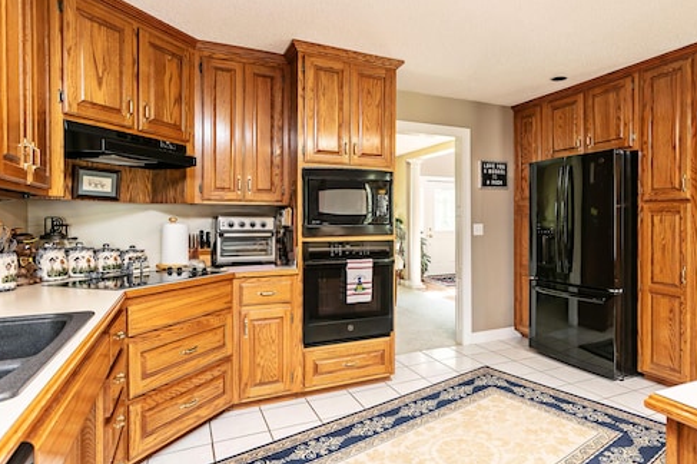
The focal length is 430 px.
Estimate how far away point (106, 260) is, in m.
2.510
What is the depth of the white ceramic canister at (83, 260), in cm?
236.7
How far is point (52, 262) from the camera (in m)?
2.246
